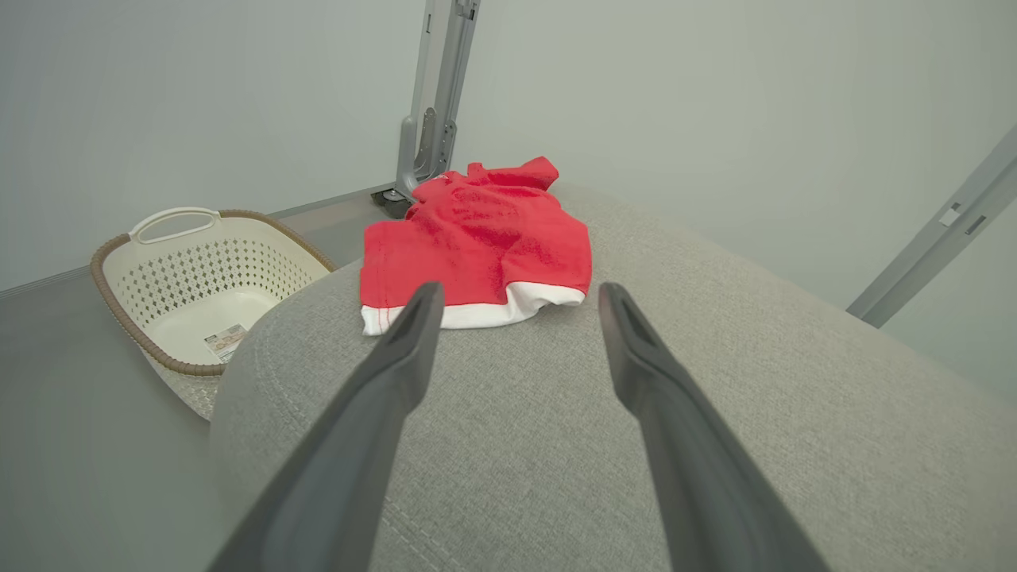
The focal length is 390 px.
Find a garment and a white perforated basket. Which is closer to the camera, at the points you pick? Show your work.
Garment: pixel (489, 239), depth ≈ 33.5 cm
White perforated basket: pixel (192, 283), depth ≈ 62.5 cm
Compare the depths: 33.5 < 62.5
Closer: garment
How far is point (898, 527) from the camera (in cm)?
21.6
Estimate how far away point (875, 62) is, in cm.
55.7
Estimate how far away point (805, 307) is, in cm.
40.6
